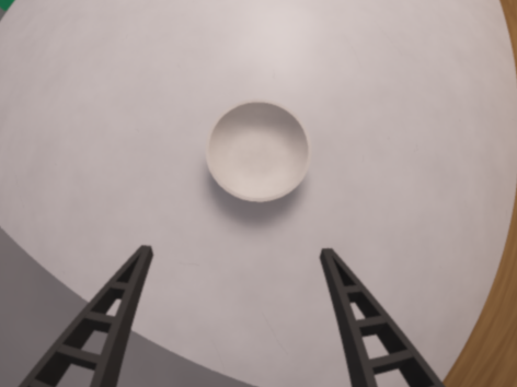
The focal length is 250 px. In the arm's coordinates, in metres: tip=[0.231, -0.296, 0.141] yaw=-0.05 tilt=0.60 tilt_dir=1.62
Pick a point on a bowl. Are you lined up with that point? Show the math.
Bowl: pixel (257, 150)
Going straight down, the gripper lands at: (246, 229)
Offset right in the picture ≈ 0.009 m
Offset up in the picture ≈ 0.073 m
Picture right, in the arm's axes = (cos(yaw), sin(yaw)) = (cos(-0.05), sin(-0.05)) = (0.999, -0.050)
Picture up, in the arm's axes = (-sin(yaw), cos(yaw)) = (0.050, 0.999)
Move = offset right × picture right + offset up × picture up = 0.009 × (0.999, -0.050) + 0.073 × (0.050, 0.999) = (0.013, 0.072) m
New position = tip + move = (0.231, -0.296) + (0.013, 0.072) = (0.244, -0.224) m
Length of the move = √(0.013² + 0.072²) = 0.073 m
Lined up (within 0.02 m)? 0.073 ≥ 0.02, so no
